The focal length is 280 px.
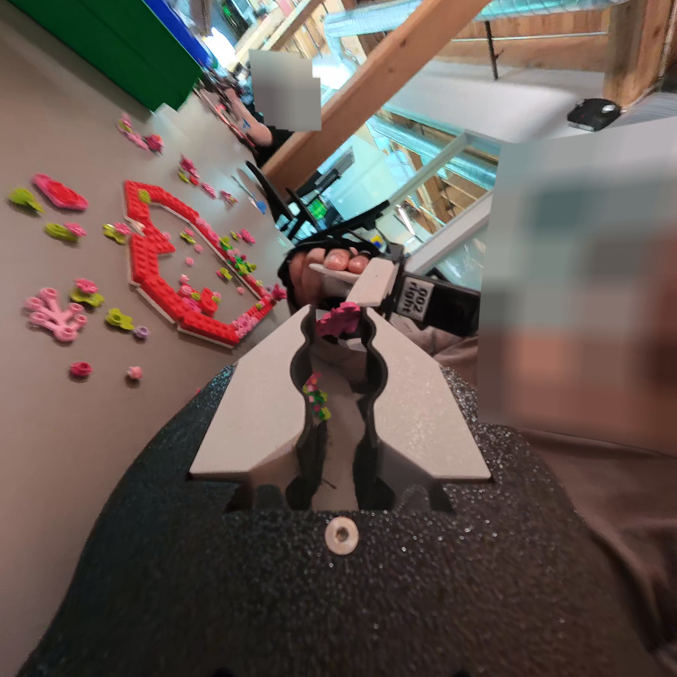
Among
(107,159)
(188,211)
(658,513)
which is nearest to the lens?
(658,513)

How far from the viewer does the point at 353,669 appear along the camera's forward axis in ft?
0.12

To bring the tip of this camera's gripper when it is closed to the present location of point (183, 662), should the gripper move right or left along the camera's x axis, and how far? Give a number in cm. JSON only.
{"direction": "left", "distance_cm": 2.1}

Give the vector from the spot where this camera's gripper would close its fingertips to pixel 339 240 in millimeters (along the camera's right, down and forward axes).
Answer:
(0, -60, 64)

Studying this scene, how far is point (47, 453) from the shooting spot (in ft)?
0.35

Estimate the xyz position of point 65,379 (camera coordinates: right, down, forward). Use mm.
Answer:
(-122, 18, 127)

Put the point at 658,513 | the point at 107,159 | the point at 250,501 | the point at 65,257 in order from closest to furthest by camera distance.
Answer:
the point at 250,501
the point at 65,257
the point at 658,513
the point at 107,159

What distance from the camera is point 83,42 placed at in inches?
13.42

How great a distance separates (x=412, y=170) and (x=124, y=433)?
207.77 inches

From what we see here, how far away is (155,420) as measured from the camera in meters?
0.15

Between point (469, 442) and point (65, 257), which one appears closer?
point (469, 442)

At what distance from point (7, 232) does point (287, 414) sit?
185 mm

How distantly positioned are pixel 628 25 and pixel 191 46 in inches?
102.68

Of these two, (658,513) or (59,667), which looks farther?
(658,513)

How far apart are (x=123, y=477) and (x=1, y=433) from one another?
8.2cm

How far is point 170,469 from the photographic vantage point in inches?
2.51

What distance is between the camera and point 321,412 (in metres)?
0.29

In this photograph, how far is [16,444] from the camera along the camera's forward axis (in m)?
0.10

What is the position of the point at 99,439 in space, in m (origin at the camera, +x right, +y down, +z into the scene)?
(-0.104, 0.044, 0.123)

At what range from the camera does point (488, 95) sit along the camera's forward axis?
2977 millimetres

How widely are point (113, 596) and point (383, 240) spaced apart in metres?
4.85

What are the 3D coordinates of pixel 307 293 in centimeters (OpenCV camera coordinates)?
(-2.7, -4.0, 25.5)

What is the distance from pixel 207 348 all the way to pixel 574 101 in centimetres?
344.5

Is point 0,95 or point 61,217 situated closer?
point 61,217

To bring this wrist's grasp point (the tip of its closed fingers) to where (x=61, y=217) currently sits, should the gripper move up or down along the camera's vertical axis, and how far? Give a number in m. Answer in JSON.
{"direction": "up", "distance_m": 0.062}

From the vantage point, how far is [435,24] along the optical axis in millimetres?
1373

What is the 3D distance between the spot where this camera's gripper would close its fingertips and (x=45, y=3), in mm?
486
